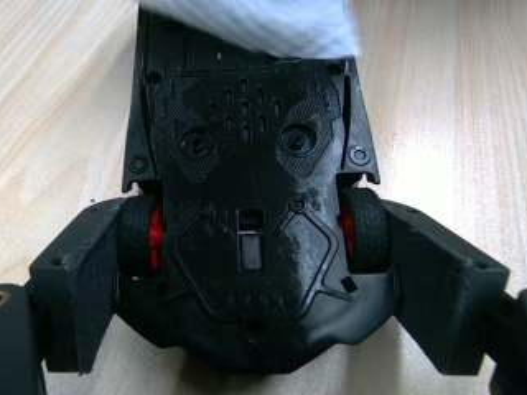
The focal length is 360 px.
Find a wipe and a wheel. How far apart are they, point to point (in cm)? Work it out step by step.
Wipe: pixel (302, 28), depth ≈ 9.3 cm
Wheel: pixel (363, 216), depth ≈ 8.2 cm
Gap in the image plane ≈ 5.0 cm
Depth gap = 9.3 - 8.2 = 1.1 cm
Distance = √(gap in the image plane² + depth gap²) = √(5.0² + 1.1²) = 5.1 cm
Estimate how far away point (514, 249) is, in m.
0.104
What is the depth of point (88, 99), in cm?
15.5
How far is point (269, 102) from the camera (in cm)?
8.8
